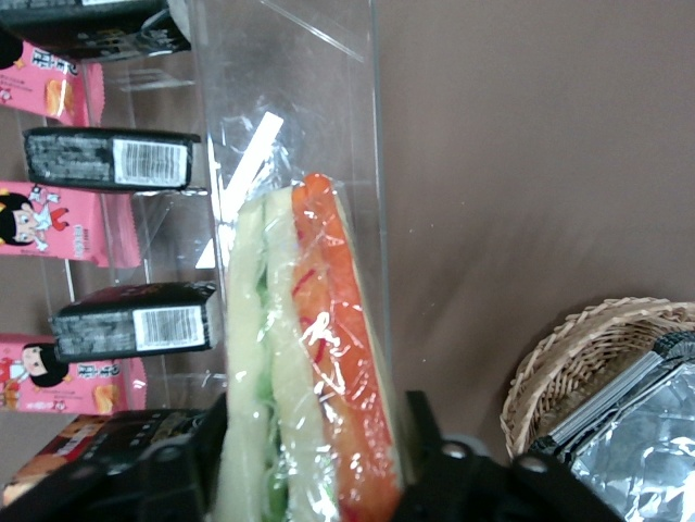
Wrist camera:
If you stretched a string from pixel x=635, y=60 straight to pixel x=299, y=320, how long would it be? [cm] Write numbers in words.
thirty-five centimetres
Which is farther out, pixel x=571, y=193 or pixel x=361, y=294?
pixel x=571, y=193
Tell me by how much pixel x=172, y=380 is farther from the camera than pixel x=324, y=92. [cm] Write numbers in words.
thirteen centimetres
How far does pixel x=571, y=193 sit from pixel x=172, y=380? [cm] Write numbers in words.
thirty-five centimetres
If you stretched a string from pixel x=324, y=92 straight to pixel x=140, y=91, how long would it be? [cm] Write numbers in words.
nineteen centimetres
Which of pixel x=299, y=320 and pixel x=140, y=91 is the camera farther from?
pixel x=140, y=91
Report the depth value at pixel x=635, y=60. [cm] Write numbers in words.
thirty-two centimetres
